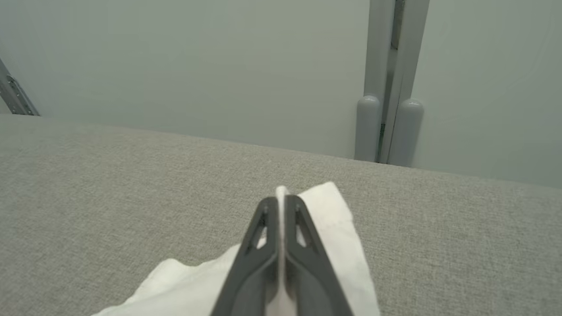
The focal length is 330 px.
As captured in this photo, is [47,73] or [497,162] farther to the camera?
[47,73]

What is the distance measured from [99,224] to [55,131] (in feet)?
0.61

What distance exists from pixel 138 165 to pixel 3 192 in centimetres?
11.2

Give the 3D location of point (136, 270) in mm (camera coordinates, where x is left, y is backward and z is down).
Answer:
(85, -184, 66)

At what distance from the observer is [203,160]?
10.76 inches

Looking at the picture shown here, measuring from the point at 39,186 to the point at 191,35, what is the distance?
0.45 meters

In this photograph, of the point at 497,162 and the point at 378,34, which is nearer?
the point at 378,34

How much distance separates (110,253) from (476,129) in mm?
559

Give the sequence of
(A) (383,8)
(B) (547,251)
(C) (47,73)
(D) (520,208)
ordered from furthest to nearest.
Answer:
(C) (47,73)
(A) (383,8)
(D) (520,208)
(B) (547,251)

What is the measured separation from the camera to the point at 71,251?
20.0 cm

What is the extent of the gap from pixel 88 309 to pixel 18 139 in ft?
0.86

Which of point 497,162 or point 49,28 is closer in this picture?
point 497,162

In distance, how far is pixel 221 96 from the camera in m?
0.69

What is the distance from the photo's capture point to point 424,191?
0.23 m

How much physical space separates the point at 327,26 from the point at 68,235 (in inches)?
18.34

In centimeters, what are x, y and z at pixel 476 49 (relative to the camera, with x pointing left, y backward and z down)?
(-27.5, -47.4, -15.3)

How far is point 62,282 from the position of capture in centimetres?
18.1

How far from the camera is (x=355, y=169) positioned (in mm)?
251

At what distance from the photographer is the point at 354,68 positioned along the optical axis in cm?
55.8

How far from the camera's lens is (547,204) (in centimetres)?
21.0

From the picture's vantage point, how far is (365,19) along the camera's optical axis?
50.7 centimetres

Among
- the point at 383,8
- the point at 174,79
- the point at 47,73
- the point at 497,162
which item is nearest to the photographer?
the point at 383,8

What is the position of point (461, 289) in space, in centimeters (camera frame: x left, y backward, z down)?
(-9.2, -16.3, 6.7)
